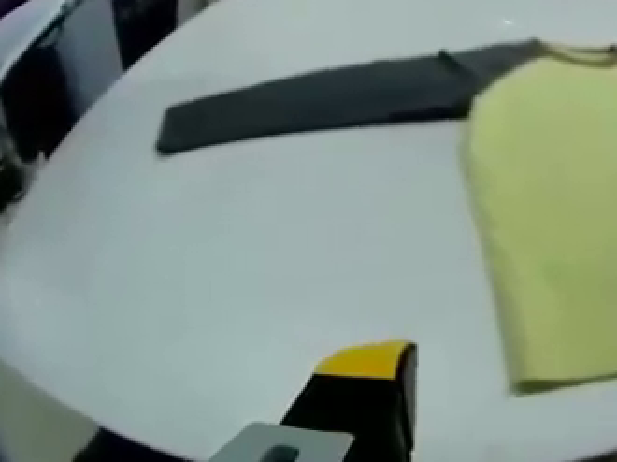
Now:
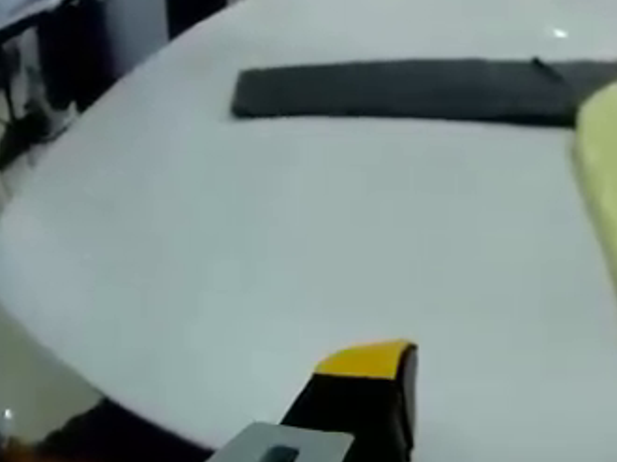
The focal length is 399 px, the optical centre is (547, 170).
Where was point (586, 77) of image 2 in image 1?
[488, 64]
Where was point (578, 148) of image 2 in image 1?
[468, 139]
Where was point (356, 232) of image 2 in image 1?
[258, 247]
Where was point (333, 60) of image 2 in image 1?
[250, 84]
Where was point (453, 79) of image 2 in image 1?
[357, 85]
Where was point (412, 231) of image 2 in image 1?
[304, 239]
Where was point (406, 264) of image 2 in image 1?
[297, 271]
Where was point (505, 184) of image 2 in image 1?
[393, 184]
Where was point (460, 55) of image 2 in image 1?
[369, 58]
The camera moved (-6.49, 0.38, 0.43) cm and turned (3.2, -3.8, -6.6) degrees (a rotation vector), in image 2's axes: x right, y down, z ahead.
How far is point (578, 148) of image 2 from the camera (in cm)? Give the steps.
In image 1: (468, 139)
Lens distortion: small
Corrected for the turn = (468, 139) rotated by (-3.2, 3.8, 6.6) degrees = (498, 154)
Shift in x = 498 − 578 = -80 px
Pixels from centre = 498 − 547 = -49 px
Depth = (focal length × move right − pixels from centre × move ahead) ÷ shift = (399 × (-6.49) − (-49) × 0.43) ÷ (-80) = (-2589.51 − (-21.07)) ÷ (-80) = -2568.44 ÷ (-80) = 32.1 cm
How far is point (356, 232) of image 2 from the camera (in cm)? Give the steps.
In image 1: (258, 247)
Lens distortion: too large to triangulate
Depth by eye ≈ 20.3 cm
